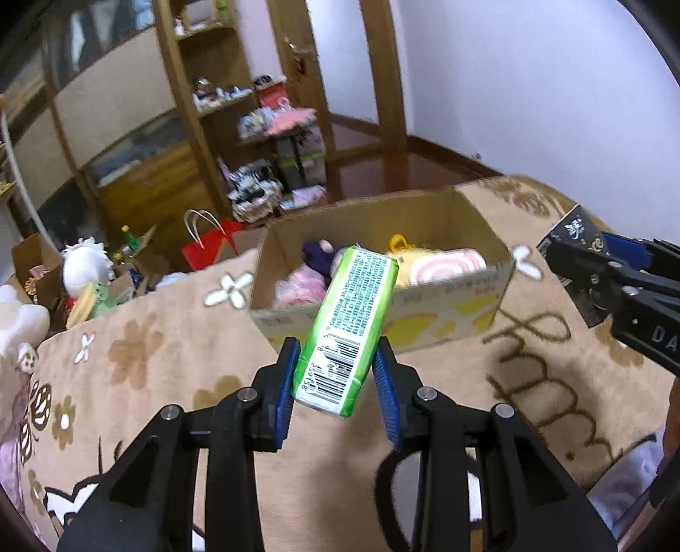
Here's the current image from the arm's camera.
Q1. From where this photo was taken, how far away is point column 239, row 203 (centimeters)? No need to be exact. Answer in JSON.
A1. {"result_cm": 118}

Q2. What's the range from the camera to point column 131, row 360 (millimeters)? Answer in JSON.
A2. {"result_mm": 320}

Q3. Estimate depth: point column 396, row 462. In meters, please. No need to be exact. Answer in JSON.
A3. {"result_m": 0.20}

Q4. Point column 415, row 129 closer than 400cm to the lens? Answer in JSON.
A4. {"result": true}

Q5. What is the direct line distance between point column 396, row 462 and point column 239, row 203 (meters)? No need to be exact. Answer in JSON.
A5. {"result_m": 1.24}

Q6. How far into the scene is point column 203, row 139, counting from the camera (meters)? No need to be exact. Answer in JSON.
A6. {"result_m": 0.98}

